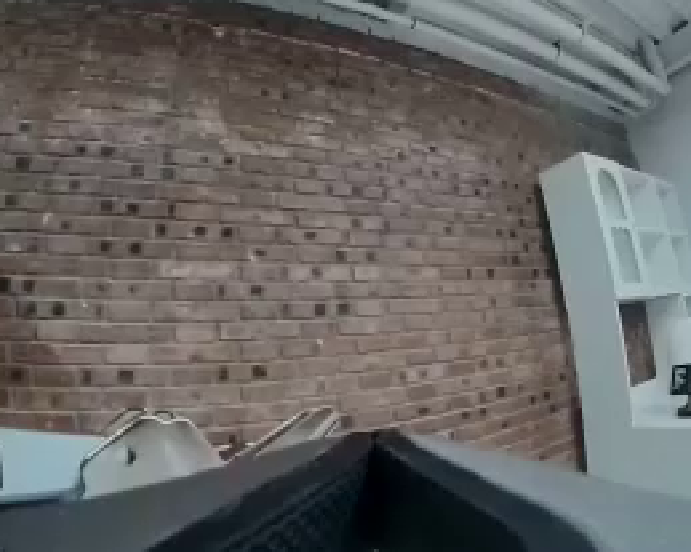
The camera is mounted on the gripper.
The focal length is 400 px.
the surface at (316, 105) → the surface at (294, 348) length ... 88.0 cm
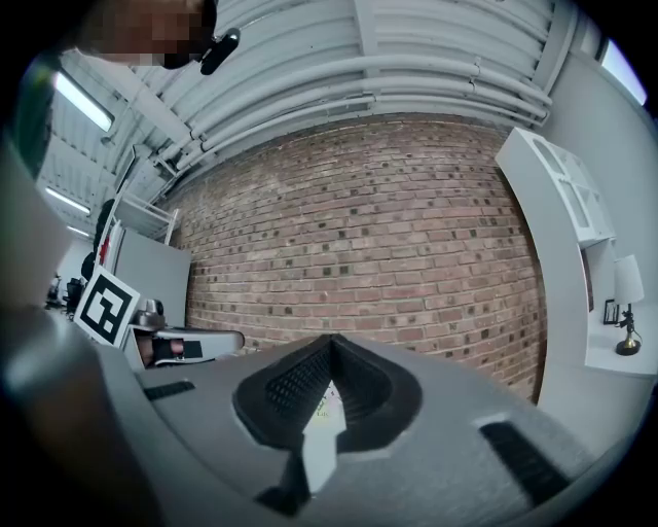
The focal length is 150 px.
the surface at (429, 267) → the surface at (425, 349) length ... 35.0 cm
